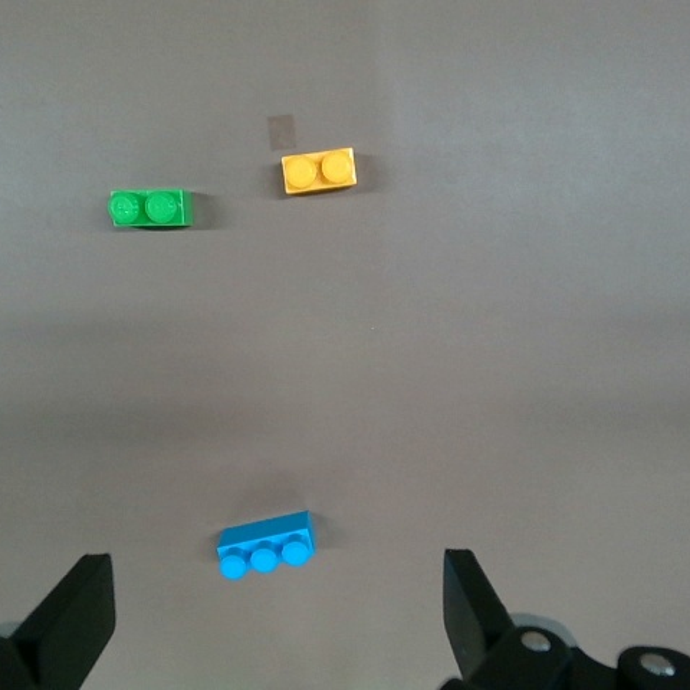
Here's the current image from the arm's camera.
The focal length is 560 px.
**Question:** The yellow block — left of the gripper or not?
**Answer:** No

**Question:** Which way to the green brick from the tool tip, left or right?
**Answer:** Left

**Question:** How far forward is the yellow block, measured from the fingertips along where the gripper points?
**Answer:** 0.340 m

